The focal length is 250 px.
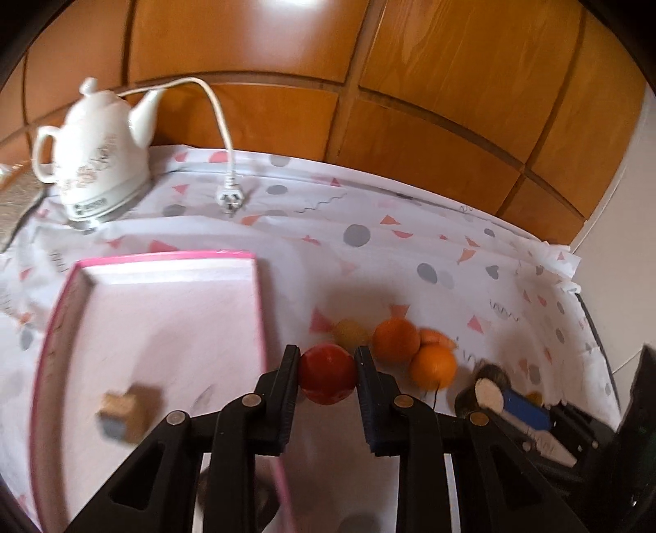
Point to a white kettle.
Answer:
(94, 160)

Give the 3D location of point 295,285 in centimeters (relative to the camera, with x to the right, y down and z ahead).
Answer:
(-2.7, 0.0, 22.5)

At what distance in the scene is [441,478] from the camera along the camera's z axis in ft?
0.145

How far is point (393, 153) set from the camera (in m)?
0.365

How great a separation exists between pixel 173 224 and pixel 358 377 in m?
0.236

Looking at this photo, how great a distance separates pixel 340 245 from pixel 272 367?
16.0cm

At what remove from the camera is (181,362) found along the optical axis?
0.156 meters

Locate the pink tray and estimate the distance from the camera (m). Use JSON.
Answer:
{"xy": [164, 258], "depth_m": 0.182}

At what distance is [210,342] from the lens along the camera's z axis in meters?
0.172

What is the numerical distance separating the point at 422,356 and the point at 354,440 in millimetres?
83

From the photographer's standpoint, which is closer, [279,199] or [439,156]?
[279,199]

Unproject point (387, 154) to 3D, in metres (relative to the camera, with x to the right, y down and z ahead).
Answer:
(0.103, -0.217, 0.368)

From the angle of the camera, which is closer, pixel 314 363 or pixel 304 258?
pixel 314 363

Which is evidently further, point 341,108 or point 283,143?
point 283,143

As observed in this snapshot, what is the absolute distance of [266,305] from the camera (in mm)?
204

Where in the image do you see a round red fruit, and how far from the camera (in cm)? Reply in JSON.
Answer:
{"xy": [327, 375], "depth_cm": 10.5}

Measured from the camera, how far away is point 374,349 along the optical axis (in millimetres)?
195

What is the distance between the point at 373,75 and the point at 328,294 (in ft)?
1.056

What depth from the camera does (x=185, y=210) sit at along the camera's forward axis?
0.860ft

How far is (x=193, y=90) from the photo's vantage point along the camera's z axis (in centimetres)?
25.7
